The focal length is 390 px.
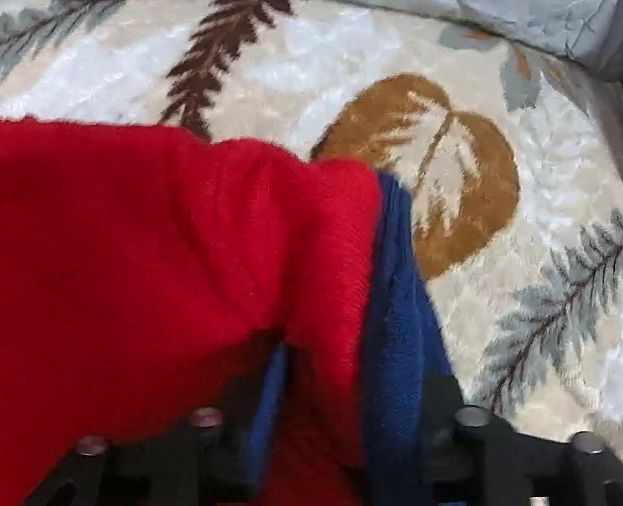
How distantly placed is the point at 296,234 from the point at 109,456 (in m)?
0.078

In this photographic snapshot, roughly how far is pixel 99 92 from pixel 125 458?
17.4 centimetres

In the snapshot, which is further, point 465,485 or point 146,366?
point 146,366

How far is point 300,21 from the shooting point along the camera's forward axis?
0.682ft

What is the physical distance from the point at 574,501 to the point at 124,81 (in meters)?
0.233

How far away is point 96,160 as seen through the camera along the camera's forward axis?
0.358 feet

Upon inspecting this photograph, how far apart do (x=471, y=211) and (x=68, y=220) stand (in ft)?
0.622

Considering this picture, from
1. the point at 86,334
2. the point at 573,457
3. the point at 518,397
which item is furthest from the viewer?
the point at 518,397

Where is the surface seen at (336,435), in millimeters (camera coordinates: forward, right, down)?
(98, 6, 49)

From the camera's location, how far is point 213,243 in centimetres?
11.1

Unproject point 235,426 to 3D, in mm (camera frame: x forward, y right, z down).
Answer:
(77, -17, 37)

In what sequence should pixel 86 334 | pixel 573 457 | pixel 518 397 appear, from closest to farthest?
pixel 573 457 < pixel 86 334 < pixel 518 397

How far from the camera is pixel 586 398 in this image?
7.40 inches

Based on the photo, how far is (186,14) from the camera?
191 millimetres

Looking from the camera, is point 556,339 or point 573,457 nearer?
point 573,457

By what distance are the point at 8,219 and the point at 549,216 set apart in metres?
0.278

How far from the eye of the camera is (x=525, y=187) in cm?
21.6

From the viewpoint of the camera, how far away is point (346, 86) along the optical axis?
20.3 centimetres

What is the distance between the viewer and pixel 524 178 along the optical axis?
0.218 m

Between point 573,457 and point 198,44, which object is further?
point 198,44

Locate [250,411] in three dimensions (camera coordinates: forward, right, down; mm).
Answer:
(82, -14, 35)

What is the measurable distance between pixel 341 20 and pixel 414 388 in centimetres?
21.9

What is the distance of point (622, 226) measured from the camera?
8.95 inches
